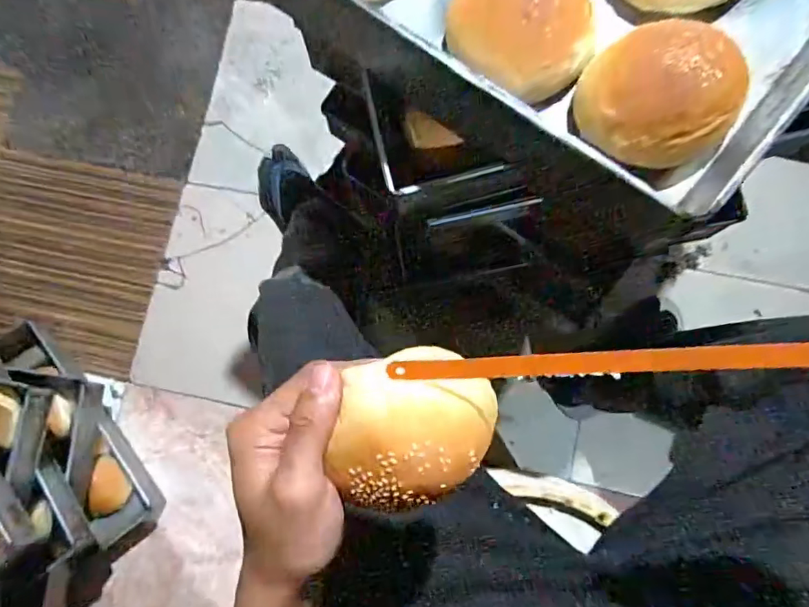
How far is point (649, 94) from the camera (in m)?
0.30
